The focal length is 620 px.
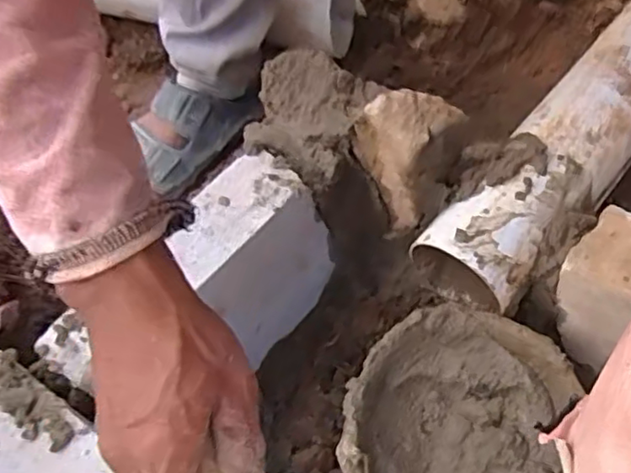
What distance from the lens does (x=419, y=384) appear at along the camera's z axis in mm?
591

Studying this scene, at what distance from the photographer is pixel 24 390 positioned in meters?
0.535

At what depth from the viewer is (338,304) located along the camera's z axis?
0.750 m

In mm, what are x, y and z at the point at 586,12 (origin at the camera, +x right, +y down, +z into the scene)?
(355, -291, 795)

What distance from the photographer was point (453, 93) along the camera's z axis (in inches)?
33.13

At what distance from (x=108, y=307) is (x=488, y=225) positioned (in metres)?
0.371

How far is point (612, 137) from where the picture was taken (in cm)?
61.3

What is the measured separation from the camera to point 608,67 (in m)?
0.640

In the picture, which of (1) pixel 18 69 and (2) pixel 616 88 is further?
(2) pixel 616 88

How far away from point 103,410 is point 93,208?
9.4 cm

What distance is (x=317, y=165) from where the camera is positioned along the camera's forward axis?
2.109 feet

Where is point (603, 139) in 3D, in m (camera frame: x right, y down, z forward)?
(0.295, -0.100, 0.607)

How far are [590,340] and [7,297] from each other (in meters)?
0.593

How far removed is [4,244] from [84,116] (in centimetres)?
51.8

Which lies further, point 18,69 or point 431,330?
point 431,330

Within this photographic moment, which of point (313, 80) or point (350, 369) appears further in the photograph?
point (350, 369)

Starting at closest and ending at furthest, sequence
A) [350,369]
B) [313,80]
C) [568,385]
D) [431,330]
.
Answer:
[568,385]
[431,330]
[313,80]
[350,369]

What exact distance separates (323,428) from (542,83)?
0.528 meters

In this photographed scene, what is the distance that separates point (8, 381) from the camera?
540mm

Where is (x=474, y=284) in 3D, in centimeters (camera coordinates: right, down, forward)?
(17.2, 5.2, 64.4)

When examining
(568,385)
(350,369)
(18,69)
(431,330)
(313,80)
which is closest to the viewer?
(18,69)

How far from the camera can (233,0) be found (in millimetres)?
701

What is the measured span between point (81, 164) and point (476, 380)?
41.4 centimetres
